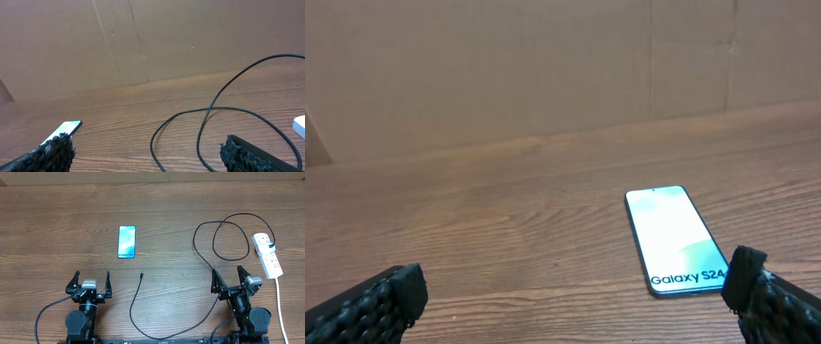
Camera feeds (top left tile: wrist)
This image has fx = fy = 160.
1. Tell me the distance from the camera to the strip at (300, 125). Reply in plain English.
About 26.9 cm from the camera.
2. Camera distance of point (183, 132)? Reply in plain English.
35.4 cm.
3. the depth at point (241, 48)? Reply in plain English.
54.0 cm from the camera.
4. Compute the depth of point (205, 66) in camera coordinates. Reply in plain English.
I'd say 59.3 cm.
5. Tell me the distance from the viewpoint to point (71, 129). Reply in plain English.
Around 45.9 cm.
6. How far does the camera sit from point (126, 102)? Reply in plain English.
Roughly 55.2 cm.
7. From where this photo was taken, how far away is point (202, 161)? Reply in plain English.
Roughly 27.6 cm from the viewpoint.
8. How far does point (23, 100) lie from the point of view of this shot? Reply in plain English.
Around 85.8 cm.
